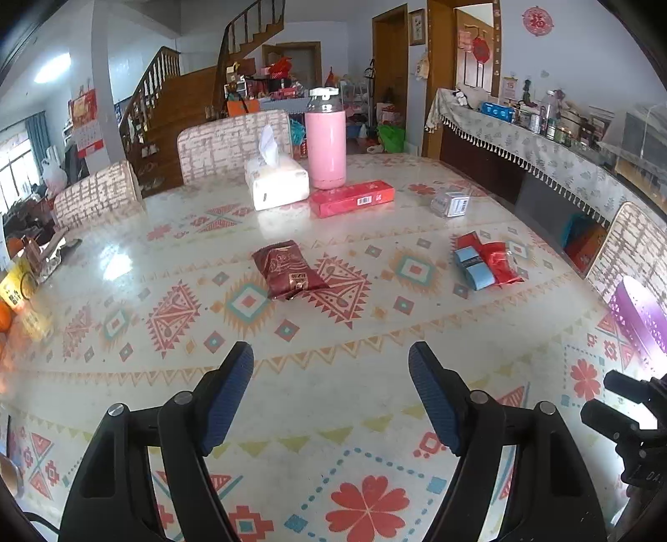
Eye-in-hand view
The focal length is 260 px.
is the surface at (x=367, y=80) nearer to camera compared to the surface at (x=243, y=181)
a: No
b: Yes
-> a
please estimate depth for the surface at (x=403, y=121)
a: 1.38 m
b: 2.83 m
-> b
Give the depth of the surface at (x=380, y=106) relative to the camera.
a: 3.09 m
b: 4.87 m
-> a
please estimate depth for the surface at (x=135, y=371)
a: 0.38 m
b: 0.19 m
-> b
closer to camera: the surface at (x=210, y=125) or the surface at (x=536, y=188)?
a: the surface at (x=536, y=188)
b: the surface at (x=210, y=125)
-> b
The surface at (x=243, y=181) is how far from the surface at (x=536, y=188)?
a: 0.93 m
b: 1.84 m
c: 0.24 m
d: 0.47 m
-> b
